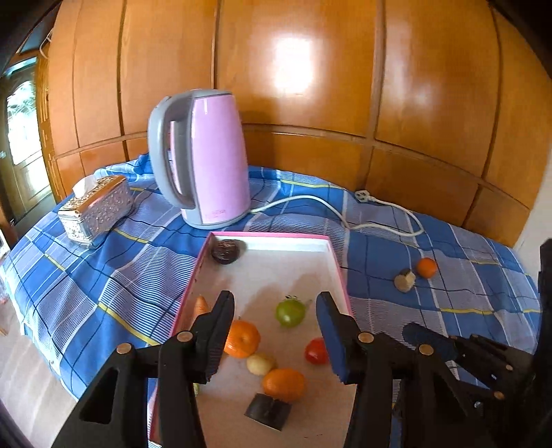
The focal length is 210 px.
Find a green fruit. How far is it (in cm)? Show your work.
Location: (290, 310)
Edge pixels: (281, 324), (299, 300)
Span in pixels = √((299 − 281)² + (324 − 300)²) = 30 px
Actual span ≈ 3.3 cm
Distance from the camera = focal length × actual span / span in pixels = 210 × 3.3 / 30 = 23.1 cm
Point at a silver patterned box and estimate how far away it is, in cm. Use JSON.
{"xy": [98, 215], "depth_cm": 32.6}
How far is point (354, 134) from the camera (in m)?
0.43
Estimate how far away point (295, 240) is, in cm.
32.4
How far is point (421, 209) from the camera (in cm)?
48.9
